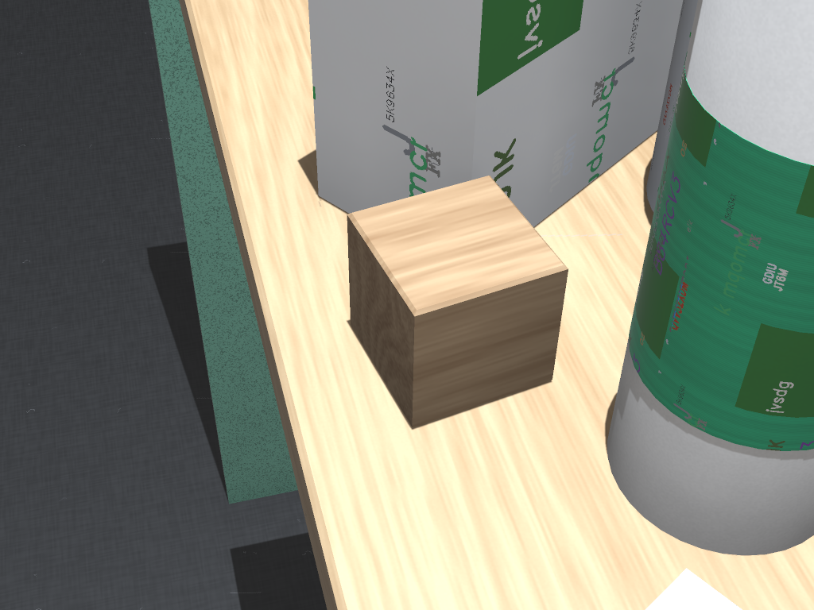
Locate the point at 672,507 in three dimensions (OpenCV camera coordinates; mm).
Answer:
(64, 49, 273)

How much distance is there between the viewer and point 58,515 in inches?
42.24

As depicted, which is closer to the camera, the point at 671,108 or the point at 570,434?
the point at 570,434

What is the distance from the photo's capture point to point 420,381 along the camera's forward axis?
0.292 m

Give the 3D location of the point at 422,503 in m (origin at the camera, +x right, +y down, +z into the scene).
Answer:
(0.004, 0.050, 0.286)

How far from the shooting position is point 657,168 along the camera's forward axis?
1.171 ft

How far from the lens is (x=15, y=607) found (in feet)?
3.282

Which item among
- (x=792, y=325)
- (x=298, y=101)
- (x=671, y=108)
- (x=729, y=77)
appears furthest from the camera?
(x=298, y=101)

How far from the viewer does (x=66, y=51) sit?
1685mm

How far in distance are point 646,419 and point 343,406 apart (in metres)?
0.086

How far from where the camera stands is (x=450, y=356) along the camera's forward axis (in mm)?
290

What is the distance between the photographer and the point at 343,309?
0.338m

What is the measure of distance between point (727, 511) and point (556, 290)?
2.73 inches

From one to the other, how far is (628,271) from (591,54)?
6.7 centimetres

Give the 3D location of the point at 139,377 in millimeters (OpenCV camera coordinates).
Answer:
(-285, 78, 1204)

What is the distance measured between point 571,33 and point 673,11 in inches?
2.51

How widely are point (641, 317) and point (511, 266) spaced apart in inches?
1.64

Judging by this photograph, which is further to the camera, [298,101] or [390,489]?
[298,101]

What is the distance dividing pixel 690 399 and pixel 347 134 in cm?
14.7

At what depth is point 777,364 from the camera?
0.757 ft

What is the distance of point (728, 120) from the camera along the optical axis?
8.11 inches

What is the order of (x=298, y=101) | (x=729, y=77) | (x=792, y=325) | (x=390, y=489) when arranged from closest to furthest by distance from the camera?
(x=729, y=77)
(x=792, y=325)
(x=390, y=489)
(x=298, y=101)

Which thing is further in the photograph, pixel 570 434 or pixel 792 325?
pixel 570 434
